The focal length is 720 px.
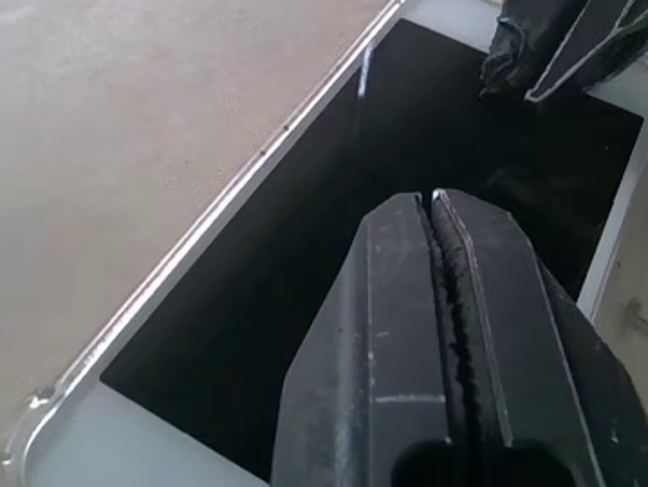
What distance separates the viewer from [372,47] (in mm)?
144

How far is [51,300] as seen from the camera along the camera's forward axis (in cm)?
11.6

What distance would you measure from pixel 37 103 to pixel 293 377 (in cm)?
9.7

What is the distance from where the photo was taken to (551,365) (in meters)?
0.062

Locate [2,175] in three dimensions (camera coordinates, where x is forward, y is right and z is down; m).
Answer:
(0.129, -0.057, -0.012)

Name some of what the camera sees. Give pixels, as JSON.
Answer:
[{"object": "clear plastic phone case", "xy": [15, 486]}, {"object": "white smartphone", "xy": [325, 266]}]

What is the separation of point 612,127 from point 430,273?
0.262 feet

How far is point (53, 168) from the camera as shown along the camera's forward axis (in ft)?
0.429

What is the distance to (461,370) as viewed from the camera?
63 mm

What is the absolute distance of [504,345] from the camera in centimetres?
6.3

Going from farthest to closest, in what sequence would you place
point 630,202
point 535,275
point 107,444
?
point 630,202
point 107,444
point 535,275

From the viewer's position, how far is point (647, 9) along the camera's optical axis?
9.8cm

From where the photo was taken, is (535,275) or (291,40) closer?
(535,275)

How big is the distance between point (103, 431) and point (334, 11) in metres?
0.103

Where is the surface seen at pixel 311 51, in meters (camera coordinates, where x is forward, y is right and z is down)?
(0.152, -0.003, -0.042)

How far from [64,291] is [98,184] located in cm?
2.2

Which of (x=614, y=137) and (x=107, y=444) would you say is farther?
(x=614, y=137)

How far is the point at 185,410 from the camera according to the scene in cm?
10.3
